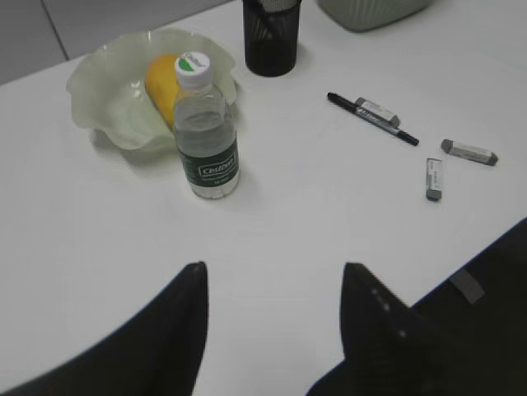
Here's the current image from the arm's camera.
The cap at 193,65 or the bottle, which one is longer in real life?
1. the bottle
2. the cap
1
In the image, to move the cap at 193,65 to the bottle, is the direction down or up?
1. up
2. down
2
